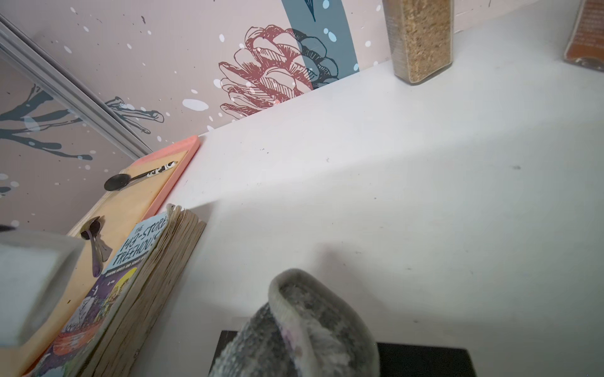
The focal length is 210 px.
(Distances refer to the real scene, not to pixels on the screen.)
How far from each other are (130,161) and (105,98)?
177 mm

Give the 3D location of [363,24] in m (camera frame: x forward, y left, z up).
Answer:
(0.309, -0.093, 0.234)

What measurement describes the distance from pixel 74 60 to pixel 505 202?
2.398 feet

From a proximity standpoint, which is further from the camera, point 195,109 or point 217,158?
point 195,109

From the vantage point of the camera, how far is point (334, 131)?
0.812 feet

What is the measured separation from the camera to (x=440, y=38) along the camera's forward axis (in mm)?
200

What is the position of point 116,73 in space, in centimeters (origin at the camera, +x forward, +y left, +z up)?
(45.8, 39.8, 24.7)

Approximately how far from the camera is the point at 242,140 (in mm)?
377

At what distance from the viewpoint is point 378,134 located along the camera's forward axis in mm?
204

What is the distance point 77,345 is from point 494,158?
1.037 feet

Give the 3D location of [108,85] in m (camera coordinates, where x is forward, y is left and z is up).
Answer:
(0.480, 0.435, 0.235)

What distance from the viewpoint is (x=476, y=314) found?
0.094 metres

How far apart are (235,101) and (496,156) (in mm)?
439

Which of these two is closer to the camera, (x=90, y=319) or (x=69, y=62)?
(x=90, y=319)

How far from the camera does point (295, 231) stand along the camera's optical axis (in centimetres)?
15.8

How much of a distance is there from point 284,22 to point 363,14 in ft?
0.392

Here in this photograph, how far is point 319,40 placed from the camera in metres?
0.339

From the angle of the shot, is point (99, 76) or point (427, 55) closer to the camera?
point (427, 55)

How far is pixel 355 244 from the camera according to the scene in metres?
0.137

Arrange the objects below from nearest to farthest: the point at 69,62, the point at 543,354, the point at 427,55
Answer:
1. the point at 543,354
2. the point at 427,55
3. the point at 69,62

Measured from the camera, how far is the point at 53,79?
0.466 meters

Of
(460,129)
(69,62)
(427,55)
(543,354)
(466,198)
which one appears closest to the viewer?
(543,354)

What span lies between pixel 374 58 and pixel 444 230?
0.320 metres
